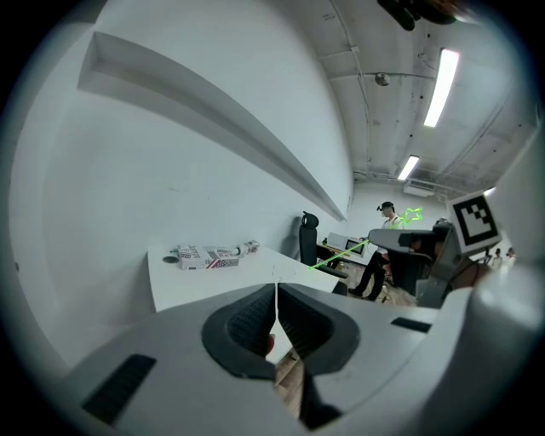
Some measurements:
Could you estimate how far the spot at <303, 131> is from the camera? Tell me briefly.
Looks like 936 mm.
Is the separation between the spot at <226, 278> and the camera under 300 mm? Reply YES or NO.
NO.
In terms of distance to the camera, which is greater: the spot at <371, 184> or the spot at <315, 117>? Answer in a sentence.
The more distant is the spot at <371, 184>.
